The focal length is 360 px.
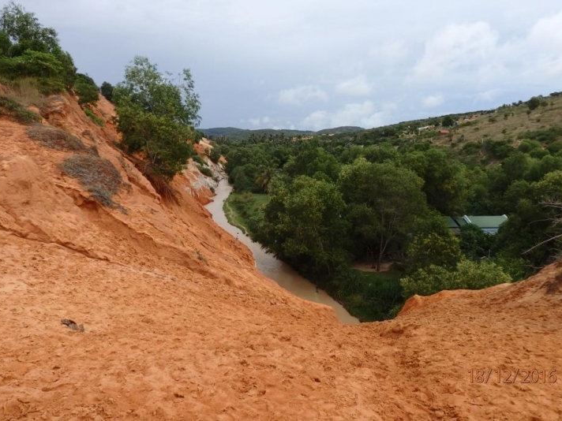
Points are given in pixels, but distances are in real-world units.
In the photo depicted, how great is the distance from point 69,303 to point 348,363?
16.4ft

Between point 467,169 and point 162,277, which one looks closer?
point 162,277

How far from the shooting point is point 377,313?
21.6 meters

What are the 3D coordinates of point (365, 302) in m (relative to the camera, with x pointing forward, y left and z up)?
(22.66, -5.29, -5.73)

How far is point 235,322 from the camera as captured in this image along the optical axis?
766cm

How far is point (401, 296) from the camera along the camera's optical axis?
22.0m

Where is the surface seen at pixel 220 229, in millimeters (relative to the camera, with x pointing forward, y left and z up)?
(22382, 3731, -1145)

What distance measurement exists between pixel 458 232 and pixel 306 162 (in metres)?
23.3

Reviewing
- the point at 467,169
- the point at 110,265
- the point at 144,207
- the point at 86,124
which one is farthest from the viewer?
the point at 467,169

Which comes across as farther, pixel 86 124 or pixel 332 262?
pixel 332 262

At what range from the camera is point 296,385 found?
5.28 metres

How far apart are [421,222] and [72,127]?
21.3 meters

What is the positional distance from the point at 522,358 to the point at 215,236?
15307mm

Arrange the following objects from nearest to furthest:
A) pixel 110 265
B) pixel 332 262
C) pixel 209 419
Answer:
1. pixel 209 419
2. pixel 110 265
3. pixel 332 262

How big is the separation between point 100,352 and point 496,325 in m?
7.58

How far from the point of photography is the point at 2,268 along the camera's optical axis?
6685mm

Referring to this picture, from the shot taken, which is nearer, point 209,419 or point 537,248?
point 209,419

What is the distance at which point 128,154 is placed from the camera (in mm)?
21113

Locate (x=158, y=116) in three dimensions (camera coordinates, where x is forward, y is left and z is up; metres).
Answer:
(22.47, 7.62, 5.85)

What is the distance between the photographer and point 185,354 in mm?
5623

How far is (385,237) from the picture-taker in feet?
92.7

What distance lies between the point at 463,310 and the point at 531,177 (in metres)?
28.7

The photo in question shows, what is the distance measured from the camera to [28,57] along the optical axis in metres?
18.0
